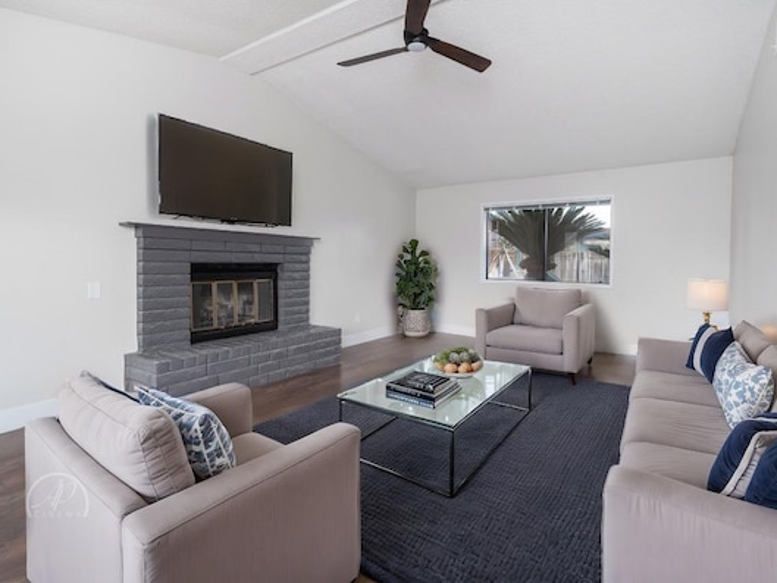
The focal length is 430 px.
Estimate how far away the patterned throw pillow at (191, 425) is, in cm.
124.1
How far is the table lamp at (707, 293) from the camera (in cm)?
349.4
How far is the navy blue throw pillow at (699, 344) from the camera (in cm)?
281.8
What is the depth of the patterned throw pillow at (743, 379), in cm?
184.6
